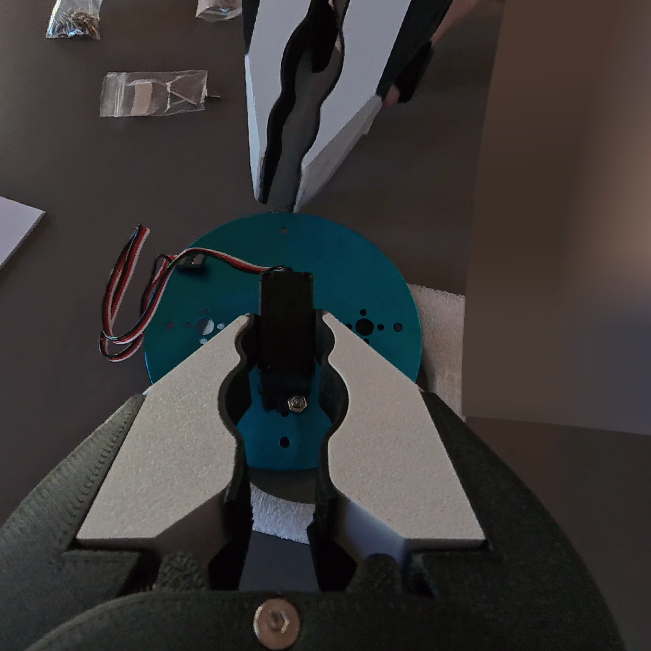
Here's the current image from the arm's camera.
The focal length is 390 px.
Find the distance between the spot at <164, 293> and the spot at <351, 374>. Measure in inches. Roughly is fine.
Just about 4 in.
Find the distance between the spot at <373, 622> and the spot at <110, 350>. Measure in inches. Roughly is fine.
Just about 7 in.
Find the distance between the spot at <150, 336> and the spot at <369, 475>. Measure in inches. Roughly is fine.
Just about 5 in.
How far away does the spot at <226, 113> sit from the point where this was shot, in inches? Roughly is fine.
Roughly 10 in from the viewpoint.
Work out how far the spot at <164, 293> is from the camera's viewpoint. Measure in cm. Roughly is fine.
17 cm or so.
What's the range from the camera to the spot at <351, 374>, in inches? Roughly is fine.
Somewhere near 4 in.
